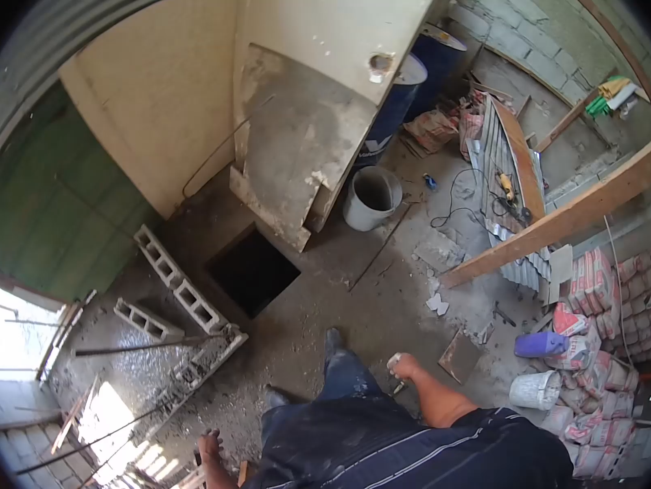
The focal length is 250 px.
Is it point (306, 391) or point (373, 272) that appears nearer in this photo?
point (306, 391)

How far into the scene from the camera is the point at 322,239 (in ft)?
4.914

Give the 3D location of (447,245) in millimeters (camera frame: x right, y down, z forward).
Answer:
(742, 5, 1397)

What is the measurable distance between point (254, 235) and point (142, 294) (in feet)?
2.657

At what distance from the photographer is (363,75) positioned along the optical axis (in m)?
0.645

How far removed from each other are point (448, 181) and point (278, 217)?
1.283 metres

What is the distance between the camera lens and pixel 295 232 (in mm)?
1342

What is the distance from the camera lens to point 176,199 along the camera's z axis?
4.255 ft

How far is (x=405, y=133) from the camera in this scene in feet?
6.571

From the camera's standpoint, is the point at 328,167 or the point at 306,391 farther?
the point at 306,391

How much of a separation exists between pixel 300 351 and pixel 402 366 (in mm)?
786

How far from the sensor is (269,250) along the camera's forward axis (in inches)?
57.27

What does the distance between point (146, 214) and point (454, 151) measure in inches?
102.79

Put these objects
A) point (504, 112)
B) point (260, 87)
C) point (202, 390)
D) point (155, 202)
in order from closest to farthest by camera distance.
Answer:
point (260, 87), point (202, 390), point (155, 202), point (504, 112)

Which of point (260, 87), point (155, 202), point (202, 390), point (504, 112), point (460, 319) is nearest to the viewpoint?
point (260, 87)

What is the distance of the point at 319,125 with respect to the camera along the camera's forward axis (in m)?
0.859

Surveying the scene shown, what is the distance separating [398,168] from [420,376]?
5.315ft

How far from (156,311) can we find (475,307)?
6.824 feet

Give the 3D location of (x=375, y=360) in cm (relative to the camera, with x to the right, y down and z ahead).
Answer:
(27.8, 64.5, 127.3)

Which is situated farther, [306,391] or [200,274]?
[200,274]

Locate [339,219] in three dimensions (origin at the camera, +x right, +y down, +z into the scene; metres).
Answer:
(0.086, -0.154, 1.527)

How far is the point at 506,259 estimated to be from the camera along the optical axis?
984mm

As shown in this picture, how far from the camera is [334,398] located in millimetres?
528
